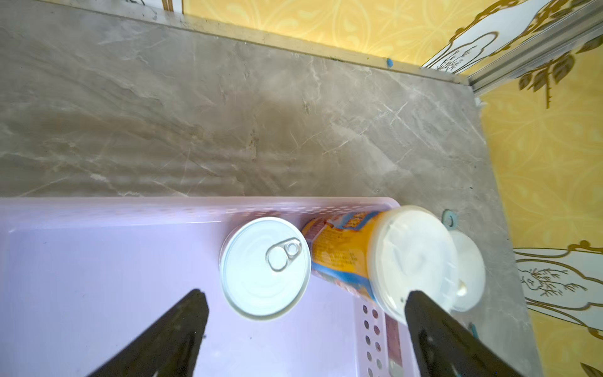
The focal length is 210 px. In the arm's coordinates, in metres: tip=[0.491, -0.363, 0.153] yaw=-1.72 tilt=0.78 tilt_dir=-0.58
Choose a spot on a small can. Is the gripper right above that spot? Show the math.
Small can: at (264, 253)
Going straight down, the gripper lands at: (263, 271)
Gap right in the image ≈ 0.001 m
Gap up in the image ≈ 0.014 m
Image right, in the arm's axes = (cos(yaw), sin(yaw)) = (cos(-1.72), sin(-1.72)) = (-0.149, -0.989)
Image up, in the arm's axes = (-sin(yaw), cos(yaw)) = (0.989, -0.149)
Move = gap right × image right + gap up × image up = 0.001 × (-0.149, -0.989) + 0.014 × (0.989, -0.149) = (0.014, -0.003) m
New position = tip + move = (0.491, -0.363) + (0.014, -0.003) = (0.505, -0.366) m
Distance to move = √(0.014² + (-0.003)²) = 0.014 m
Lined up (within 0.02 m)? 0.014 < 0.02, so yes
